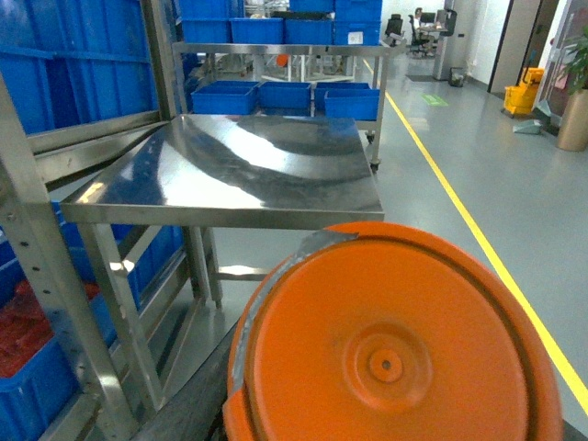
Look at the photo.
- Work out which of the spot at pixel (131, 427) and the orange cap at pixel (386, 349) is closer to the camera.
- The orange cap at pixel (386, 349)
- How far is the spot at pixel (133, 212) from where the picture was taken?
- Around 24.3 in
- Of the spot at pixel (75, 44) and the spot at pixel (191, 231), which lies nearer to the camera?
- The spot at pixel (75, 44)
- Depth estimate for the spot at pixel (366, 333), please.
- Around 3.0 in
